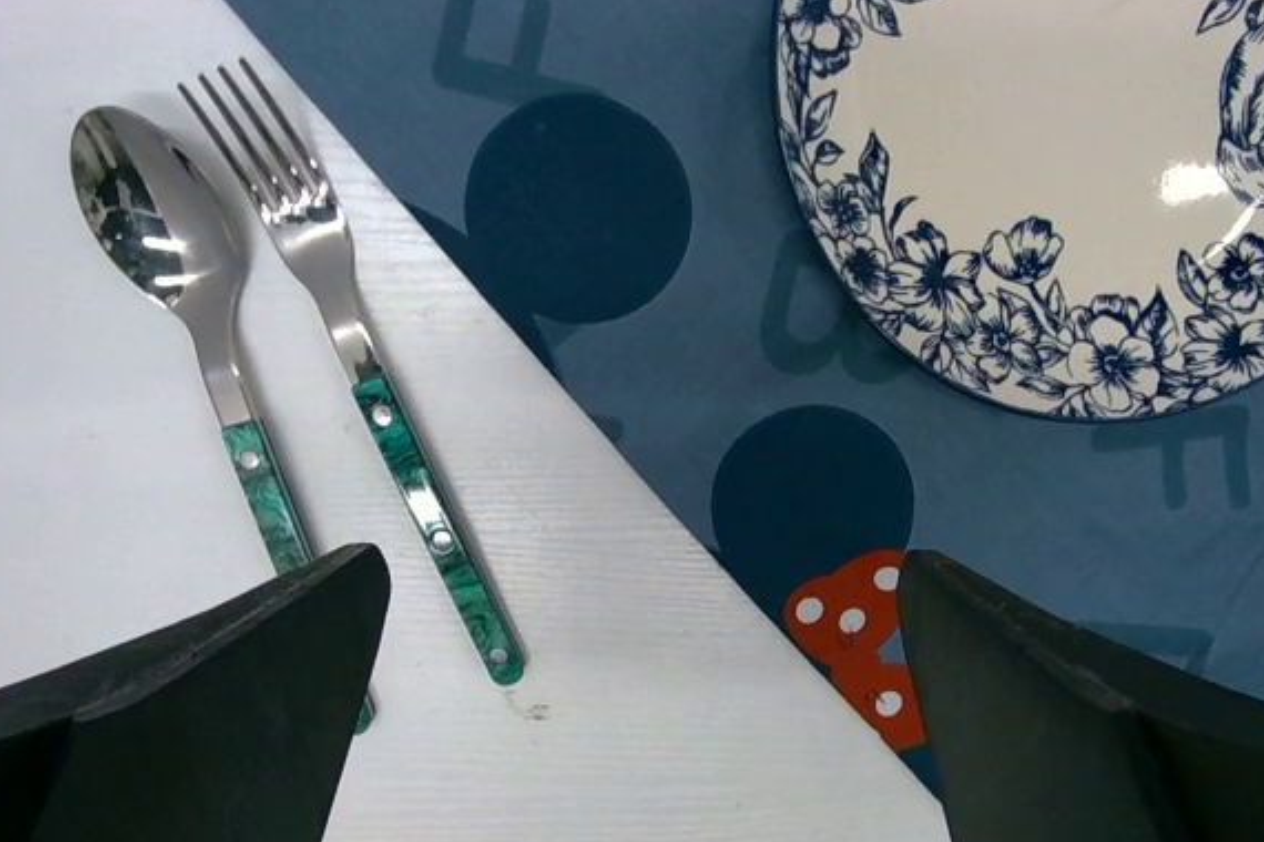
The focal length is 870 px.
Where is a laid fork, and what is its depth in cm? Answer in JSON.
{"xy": [287, 185], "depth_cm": 27.0}
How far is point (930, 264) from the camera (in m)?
0.277
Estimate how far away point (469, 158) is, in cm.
27.2
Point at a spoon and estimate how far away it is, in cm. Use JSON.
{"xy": [154, 209], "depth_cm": 24.9}
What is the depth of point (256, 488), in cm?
28.1
